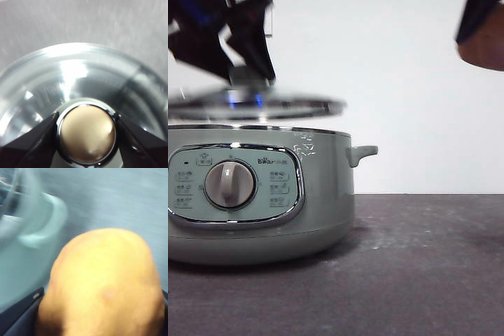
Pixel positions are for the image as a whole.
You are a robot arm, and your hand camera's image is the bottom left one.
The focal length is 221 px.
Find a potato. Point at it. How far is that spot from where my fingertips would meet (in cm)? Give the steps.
Where the fingertips would meet: pixel (99, 292), depth ≈ 13.4 cm
Potato: pixel (103, 300), depth ≈ 8.1 cm
Forward = object depth - fingertip depth = 8.1 - 13.4 = -5.3 cm
Right of the fingertips ≈ 0.1 cm
Down from the fingertips ≈ -0.7 cm
Straight-line distance = √(forward² + right² + down²) = √((-5.3)² + 0.1² + (-0.7)²) = 5.3 cm
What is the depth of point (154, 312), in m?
0.094
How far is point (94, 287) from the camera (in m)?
0.084
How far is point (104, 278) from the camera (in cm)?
8.5
